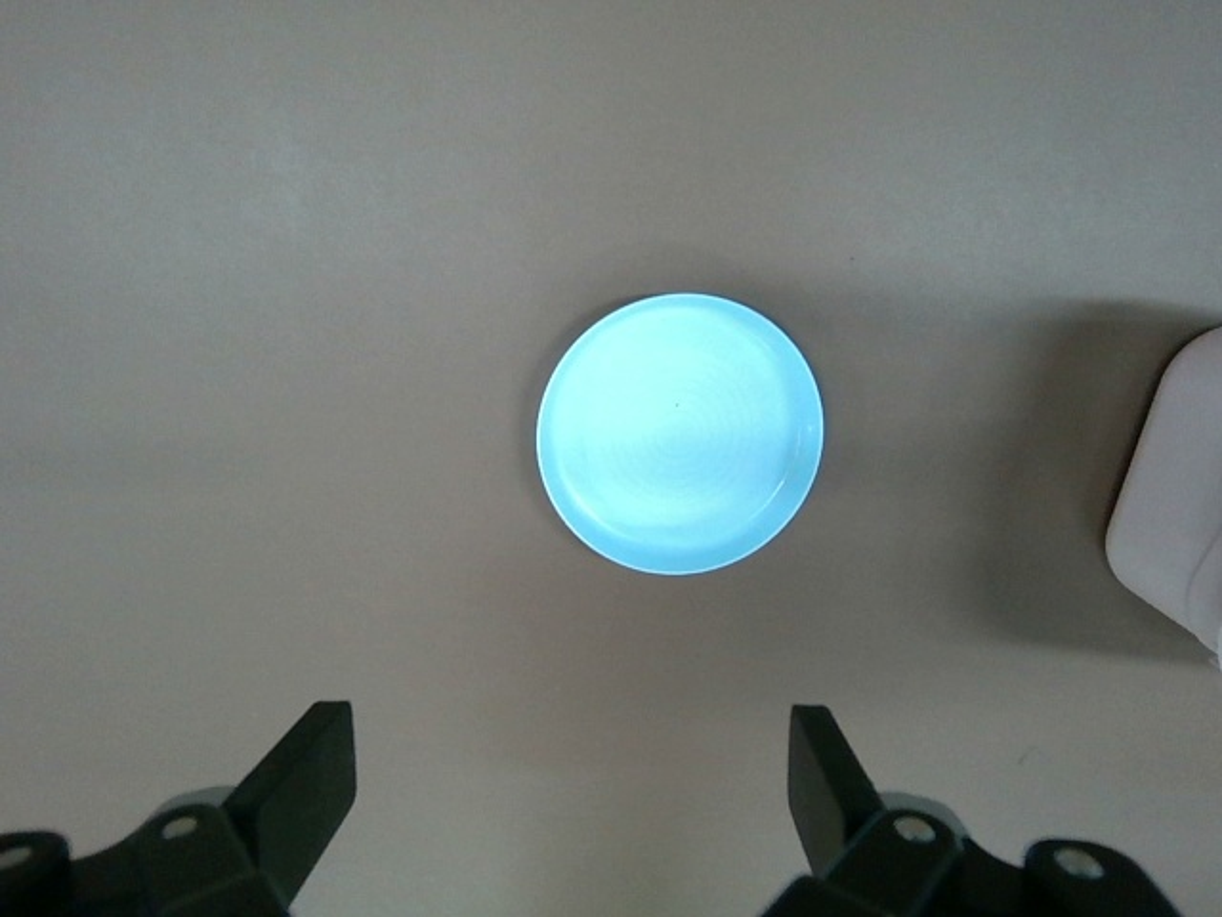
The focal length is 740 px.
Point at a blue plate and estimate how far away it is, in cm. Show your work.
Position in the image: (680, 432)
Edge pixels: (535, 433), (823, 433)
Span in pixels = 823 − 535 = 288 px
Real span ≈ 18.7 cm
Distance = focal length × real span ÷ span in pixels = 740 × 18.7 ÷ 288 = 48.0 cm
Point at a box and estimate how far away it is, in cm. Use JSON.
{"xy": [1175, 497], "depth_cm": 45.9}
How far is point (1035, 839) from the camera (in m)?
0.608
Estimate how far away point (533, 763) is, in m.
0.556
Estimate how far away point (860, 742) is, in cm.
57.0
